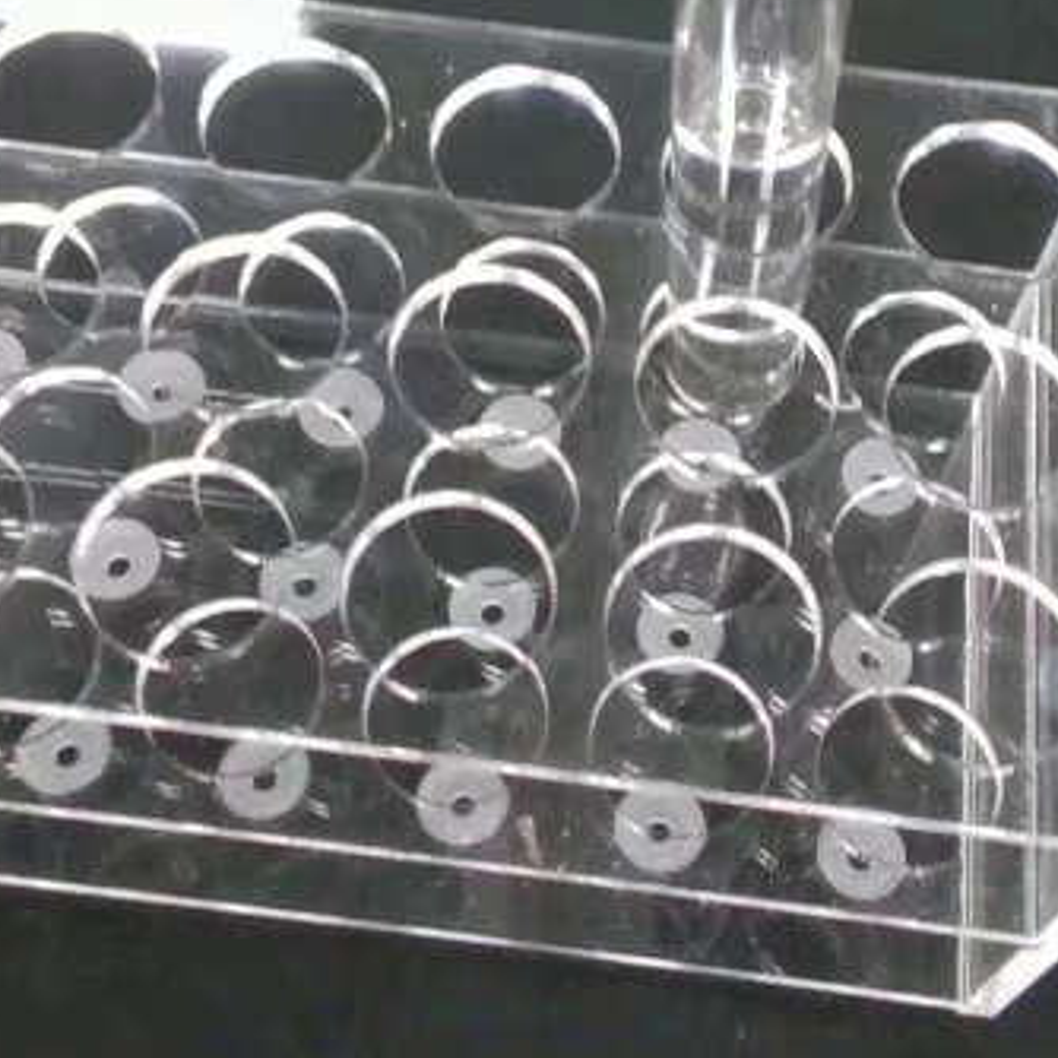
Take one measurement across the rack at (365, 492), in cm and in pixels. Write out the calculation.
Real size ≈ 10.5 cm
Edge pixels: (321, 921), (420, 21)
Size in pixels = √((420 − 321)² + (921 − 21)²) = 905 px
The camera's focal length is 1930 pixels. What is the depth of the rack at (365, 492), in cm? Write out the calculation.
Distance = focal length × real size ÷ size in pixels = 1930 × 10.5 ÷ 905 = 22.4 cm
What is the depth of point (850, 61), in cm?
29.3
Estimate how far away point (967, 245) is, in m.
0.28
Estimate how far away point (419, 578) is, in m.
0.24
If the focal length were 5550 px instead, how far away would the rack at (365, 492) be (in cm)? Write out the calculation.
Distance = focal length × real size ÷ size in pixels = 5550 × 10.5 ÷ 905 = 64.4 cm
